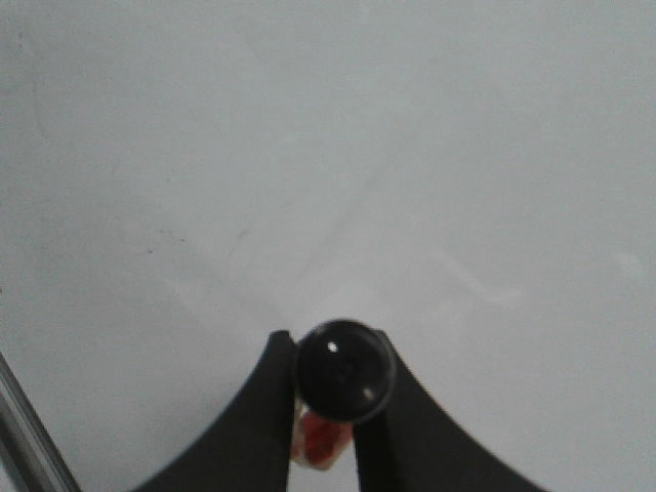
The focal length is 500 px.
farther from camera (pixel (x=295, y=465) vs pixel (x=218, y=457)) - Pixel (x=295, y=465)
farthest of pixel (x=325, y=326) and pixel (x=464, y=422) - Pixel (x=464, y=422)
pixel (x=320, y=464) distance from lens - 12.6cm
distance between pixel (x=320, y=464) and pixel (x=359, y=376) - 5.3cm
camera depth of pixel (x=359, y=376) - 8.5cm
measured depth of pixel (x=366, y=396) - 8.4cm
